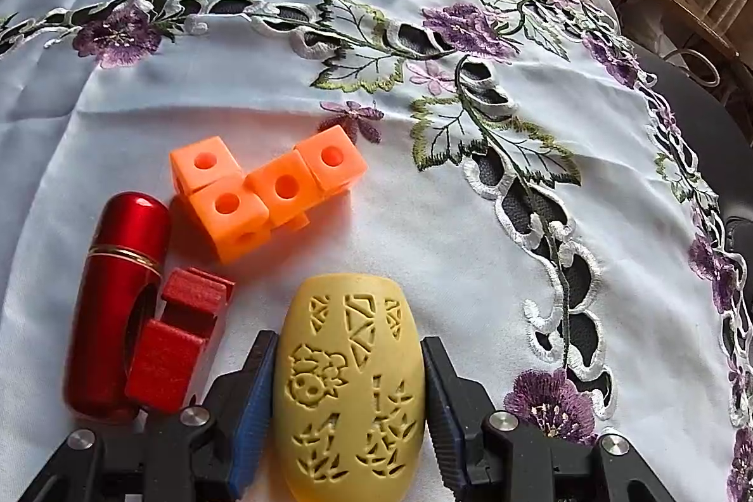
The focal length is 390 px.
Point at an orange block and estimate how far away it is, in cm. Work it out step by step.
Position in the image: (285, 184)
Edge pixels: (269, 162), (299, 213)
Apparent size = sqrt((299 - 269)^2 + (213 - 162)^2) = 59 px
Actual size: about 2.0 cm
Depth = focal length * actual size / apparent size = 390 * 2.0 / 59 = 13.2 cm
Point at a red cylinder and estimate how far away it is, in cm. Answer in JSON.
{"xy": [120, 284], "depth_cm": 9.7}
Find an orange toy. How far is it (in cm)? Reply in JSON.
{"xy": [236, 206], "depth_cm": 12.0}
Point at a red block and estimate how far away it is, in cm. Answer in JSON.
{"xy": [165, 358], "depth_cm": 8.4}
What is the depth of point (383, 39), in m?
0.20
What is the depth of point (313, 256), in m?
0.14
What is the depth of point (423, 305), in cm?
13.3
